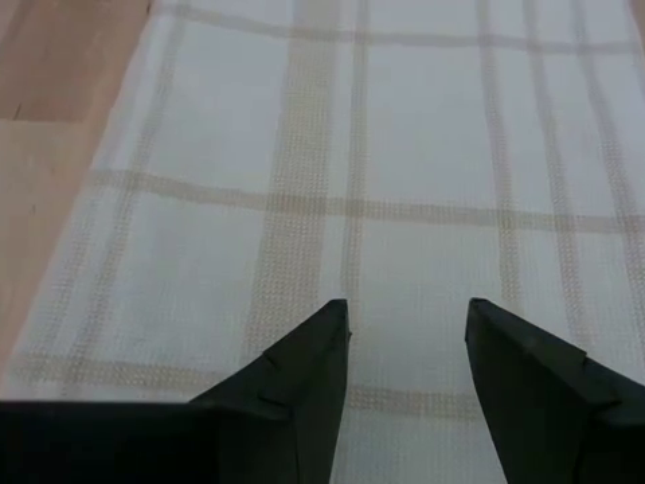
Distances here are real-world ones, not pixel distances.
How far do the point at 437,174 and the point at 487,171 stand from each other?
1.8cm

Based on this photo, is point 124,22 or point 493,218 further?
point 124,22

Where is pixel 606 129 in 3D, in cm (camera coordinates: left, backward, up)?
(-10.9, -15.9, 4.3)

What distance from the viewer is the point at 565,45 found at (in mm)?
176

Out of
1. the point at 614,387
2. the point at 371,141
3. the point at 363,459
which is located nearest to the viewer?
the point at 614,387

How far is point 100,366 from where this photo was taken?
137 millimetres

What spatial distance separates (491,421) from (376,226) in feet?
0.252

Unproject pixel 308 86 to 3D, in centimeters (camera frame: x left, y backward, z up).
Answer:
(0.5, -17.5, 6.2)

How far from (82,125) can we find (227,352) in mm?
108

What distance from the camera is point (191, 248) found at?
0.150 m

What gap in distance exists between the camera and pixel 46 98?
18.0cm

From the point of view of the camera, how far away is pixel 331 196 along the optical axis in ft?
0.507

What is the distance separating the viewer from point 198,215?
0.508ft

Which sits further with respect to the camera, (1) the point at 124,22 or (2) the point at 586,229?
(1) the point at 124,22

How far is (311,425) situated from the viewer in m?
0.069

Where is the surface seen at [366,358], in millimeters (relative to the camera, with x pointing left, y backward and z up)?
(-13, -132, -36)

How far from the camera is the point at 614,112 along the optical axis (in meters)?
0.162

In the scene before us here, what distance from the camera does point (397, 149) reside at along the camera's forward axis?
6.32 inches

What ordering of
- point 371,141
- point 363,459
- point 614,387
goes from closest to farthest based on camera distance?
1. point 614,387
2. point 363,459
3. point 371,141

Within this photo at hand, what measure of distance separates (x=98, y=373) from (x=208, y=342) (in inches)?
1.33

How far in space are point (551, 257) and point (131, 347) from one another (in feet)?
0.455

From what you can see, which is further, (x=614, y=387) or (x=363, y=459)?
(x=363, y=459)

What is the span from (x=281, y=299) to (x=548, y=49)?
151mm
